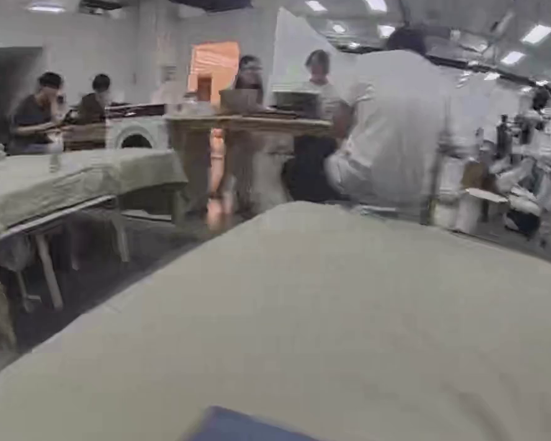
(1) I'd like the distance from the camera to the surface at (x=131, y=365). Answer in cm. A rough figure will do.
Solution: Maybe 39 cm.
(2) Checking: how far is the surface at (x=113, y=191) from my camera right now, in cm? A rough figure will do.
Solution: Around 145 cm.
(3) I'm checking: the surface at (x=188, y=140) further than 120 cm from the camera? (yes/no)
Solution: Yes
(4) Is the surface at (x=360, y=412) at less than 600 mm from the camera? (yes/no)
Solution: Yes
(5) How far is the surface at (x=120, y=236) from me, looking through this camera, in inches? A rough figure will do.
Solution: Estimated at 69 in.
